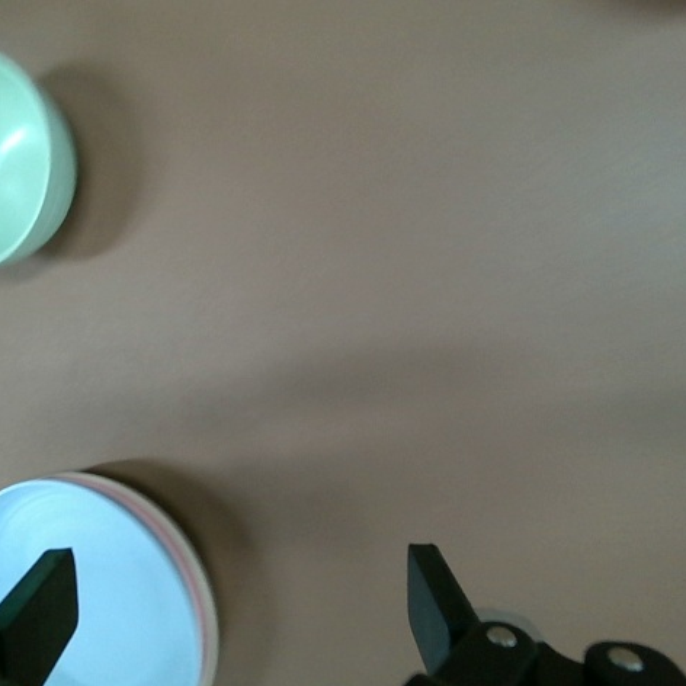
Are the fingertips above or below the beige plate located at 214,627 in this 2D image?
above
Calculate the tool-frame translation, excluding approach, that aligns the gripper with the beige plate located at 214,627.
left by 0.03 metres / down by 0.14 metres
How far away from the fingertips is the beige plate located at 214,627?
0.23 metres
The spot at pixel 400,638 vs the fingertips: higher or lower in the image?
lower
